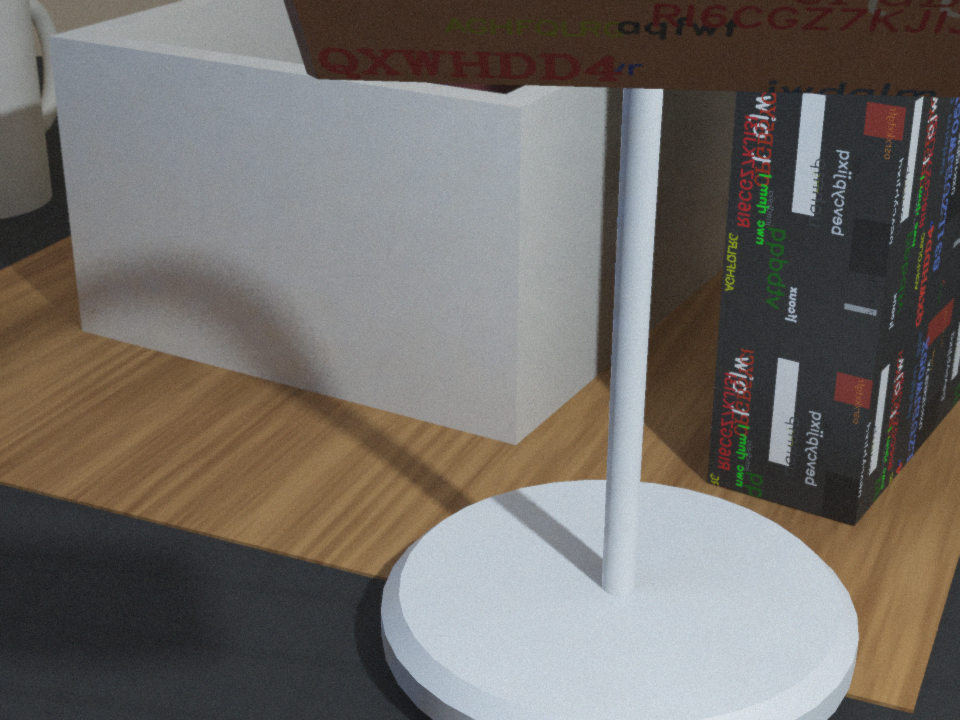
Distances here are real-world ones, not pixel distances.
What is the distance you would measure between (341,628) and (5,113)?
40.4 centimetres

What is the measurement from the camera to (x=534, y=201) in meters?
0.50

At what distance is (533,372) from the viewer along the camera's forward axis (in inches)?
20.93

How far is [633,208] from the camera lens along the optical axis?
356 mm

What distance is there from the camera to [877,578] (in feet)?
1.49

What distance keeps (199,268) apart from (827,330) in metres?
0.24

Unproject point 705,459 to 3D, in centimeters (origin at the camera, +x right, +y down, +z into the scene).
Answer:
(7.7, 3.4, 52.2)

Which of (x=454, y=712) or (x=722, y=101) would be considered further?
(x=722, y=101)

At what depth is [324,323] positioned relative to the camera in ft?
1.82

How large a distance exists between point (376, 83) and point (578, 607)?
197mm

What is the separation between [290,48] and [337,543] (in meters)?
0.29

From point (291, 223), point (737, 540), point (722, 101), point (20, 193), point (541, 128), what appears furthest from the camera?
point (20, 193)

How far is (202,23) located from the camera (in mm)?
628

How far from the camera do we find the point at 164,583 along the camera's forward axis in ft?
1.49

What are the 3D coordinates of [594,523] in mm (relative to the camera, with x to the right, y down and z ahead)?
(34, 48, 448)

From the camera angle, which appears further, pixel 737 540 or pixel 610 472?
pixel 737 540

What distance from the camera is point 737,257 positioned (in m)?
0.47

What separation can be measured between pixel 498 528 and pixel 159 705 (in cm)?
10.8

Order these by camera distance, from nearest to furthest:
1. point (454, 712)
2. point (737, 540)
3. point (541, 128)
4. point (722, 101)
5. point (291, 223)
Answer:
point (454, 712) → point (737, 540) → point (541, 128) → point (291, 223) → point (722, 101)

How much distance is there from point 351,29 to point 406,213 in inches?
13.21

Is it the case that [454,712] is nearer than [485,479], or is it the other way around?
[454,712]

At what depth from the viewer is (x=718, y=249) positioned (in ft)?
2.22

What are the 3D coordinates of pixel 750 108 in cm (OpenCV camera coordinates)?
(8.0, -7.4, 45.1)
